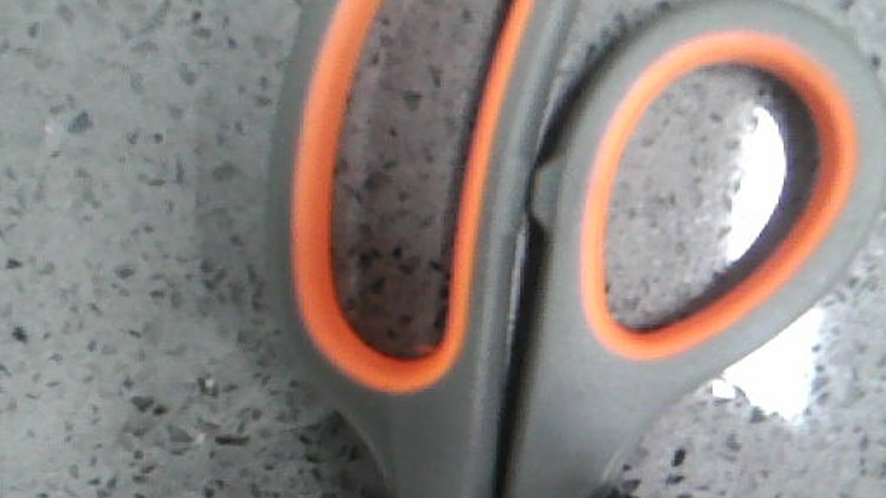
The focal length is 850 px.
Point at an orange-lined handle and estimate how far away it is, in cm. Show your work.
Position in the image: (767, 52)
Edges: (595, 334), (811, 56)
Apparent span = √((811 − 595)² + (334 − 56)²) = 352 px
Physical span ≈ 4.4 cm
Depth = focal length × physical span / apparent span = 850 × 4.4 / 352 = 10.6 cm
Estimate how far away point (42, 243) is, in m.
0.13
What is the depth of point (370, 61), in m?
0.12
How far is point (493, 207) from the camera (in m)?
0.11
